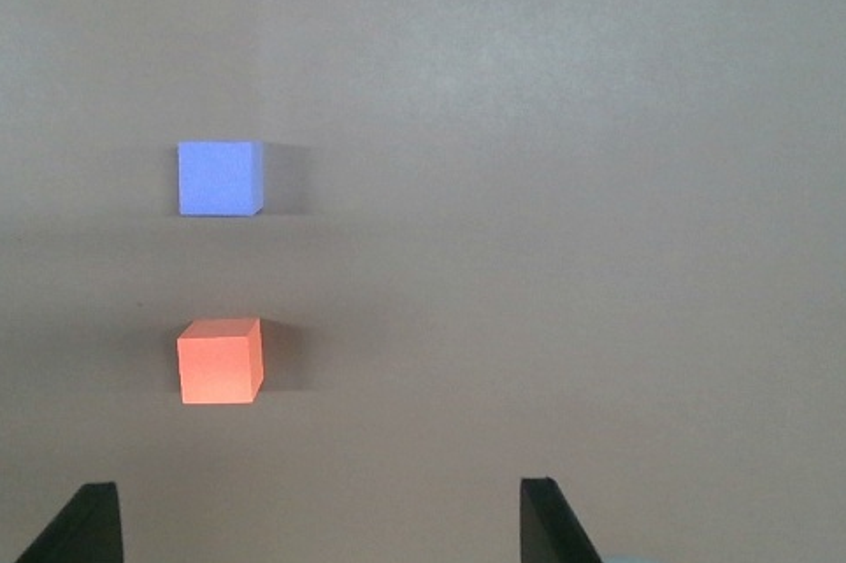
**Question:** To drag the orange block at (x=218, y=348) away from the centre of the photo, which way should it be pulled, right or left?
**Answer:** left

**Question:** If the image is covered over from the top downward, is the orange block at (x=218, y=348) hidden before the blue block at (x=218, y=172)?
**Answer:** no

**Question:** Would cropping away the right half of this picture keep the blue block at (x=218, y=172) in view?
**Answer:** yes

